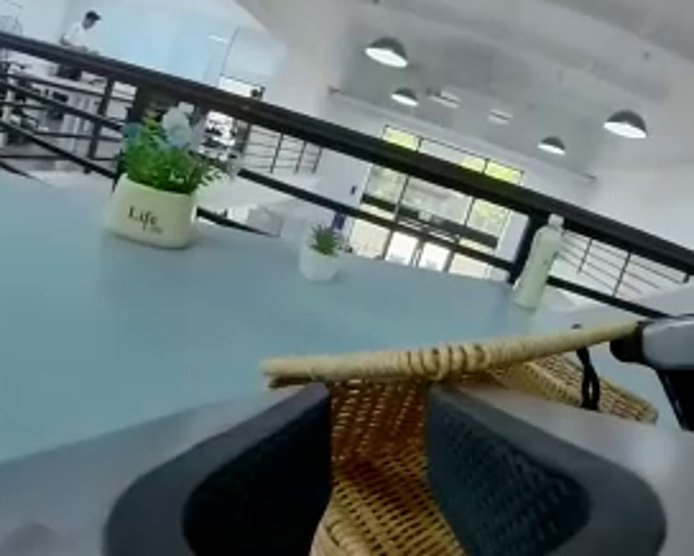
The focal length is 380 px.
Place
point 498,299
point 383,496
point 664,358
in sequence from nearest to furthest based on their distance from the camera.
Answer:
point 664,358
point 383,496
point 498,299

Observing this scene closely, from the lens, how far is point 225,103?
1.11 m

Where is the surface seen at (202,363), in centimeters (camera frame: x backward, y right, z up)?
(-33.3, -12.5, -7.6)

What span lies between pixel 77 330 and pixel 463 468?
1.079 feet

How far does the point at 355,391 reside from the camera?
24.2 centimetres

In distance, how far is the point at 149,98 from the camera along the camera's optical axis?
1207mm

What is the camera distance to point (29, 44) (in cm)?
120.2

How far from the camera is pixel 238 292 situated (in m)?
0.48

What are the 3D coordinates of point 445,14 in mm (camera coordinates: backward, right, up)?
(-4372, 1330, 3588)

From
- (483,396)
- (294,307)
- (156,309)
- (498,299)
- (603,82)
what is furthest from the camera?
(603,82)

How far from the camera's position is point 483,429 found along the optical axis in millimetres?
90

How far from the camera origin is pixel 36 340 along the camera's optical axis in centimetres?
27.0

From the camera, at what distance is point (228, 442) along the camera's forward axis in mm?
80

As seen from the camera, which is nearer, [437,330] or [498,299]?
[437,330]

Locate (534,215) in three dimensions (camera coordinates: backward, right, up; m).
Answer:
(-1.030, 0.542, 0.168)

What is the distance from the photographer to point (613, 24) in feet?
10.62

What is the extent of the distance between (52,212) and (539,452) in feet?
2.00

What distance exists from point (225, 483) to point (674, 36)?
212.40 inches

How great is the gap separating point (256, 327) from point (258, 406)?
0.33 m

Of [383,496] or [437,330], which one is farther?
[437,330]

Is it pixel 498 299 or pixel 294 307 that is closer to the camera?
pixel 294 307

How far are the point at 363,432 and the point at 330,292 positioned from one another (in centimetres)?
32.2

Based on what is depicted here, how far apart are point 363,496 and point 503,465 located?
191mm
